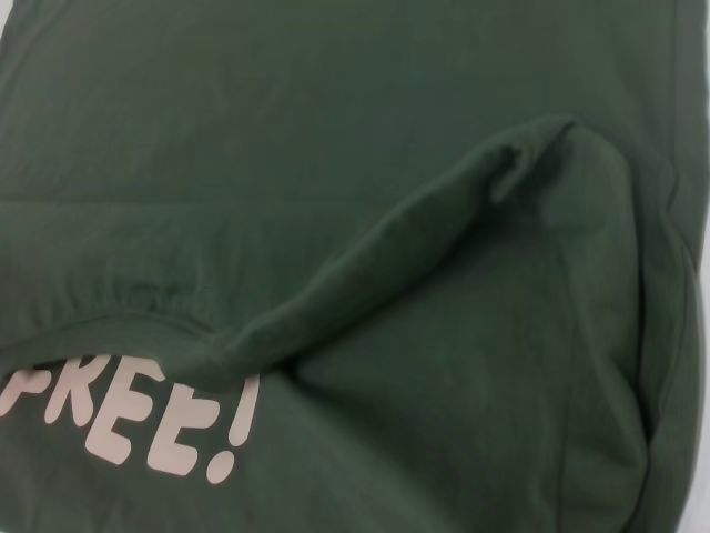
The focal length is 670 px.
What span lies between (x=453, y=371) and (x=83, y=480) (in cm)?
18.6

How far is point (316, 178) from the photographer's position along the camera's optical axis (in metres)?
0.327

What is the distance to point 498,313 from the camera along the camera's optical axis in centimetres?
24.5

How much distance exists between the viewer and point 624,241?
23.5cm

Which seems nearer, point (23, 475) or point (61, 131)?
point (23, 475)

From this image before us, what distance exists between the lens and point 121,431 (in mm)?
315

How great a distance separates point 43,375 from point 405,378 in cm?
21.5

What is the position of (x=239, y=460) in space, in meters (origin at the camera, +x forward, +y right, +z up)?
(0.276, -0.050, -0.078)

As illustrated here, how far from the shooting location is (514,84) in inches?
11.57

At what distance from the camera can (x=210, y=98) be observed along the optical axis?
400 millimetres

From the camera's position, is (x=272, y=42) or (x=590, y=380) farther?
(x=272, y=42)

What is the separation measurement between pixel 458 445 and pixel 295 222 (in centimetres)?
13.8

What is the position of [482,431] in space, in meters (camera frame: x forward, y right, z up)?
(0.229, 0.041, -0.055)

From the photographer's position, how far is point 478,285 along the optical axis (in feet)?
0.835

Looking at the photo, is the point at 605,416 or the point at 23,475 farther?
the point at 23,475

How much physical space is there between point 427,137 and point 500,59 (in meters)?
0.047

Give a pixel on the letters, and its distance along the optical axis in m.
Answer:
[107, 436], 0.318 m

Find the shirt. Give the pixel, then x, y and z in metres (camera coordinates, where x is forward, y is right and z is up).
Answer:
[333, 168], at (0.325, -0.013, 0.049)

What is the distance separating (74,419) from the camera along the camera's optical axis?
33.4 centimetres
